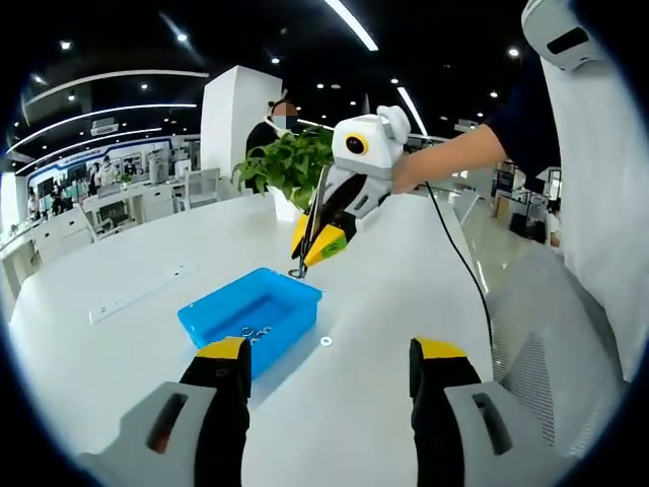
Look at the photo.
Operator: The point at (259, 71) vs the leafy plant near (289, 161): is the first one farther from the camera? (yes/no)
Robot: Yes.
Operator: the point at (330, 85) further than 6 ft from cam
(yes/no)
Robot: Yes.
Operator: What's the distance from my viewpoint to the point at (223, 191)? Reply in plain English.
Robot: Seen from the camera, the point at (223, 191) lies at a depth of 9.1 ft.
